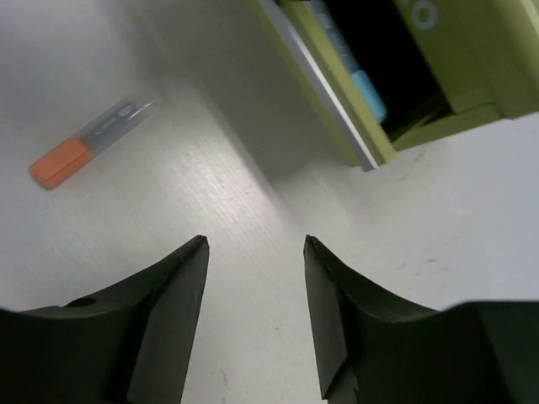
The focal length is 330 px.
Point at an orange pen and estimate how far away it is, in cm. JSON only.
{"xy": [72, 155], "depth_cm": 26.8}
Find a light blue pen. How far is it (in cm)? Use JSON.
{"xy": [371, 92], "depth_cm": 26.0}
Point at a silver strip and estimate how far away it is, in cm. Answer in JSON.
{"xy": [275, 14], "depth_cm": 20.2}
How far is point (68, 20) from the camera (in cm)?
28.6
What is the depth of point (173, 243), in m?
0.30
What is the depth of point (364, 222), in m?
0.37
